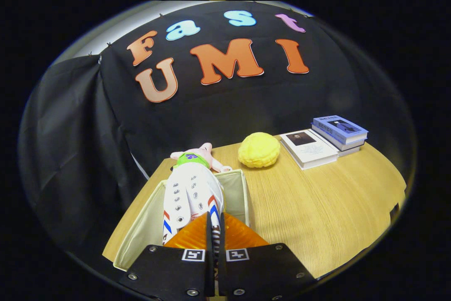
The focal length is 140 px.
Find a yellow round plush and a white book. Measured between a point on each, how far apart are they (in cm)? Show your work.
Yellow round plush: at (259, 147), depth ≈ 44.9 cm
White book: at (313, 153), depth ≈ 40.5 cm
Offset in the image plane ≈ 20.4 cm
Depth offset = 44.9 − 40.5 = 4.4 cm
Straight-line distance = √(offset in the image plane² + depth offset²) = √(20.4² + 4.4²) = 20.9 cm
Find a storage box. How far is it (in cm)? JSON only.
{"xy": [144, 234], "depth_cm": 18.9}
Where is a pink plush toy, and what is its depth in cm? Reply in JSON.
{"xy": [196, 155], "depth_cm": 50.7}
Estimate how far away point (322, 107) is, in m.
0.62
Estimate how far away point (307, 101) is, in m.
0.63
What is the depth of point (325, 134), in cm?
43.7
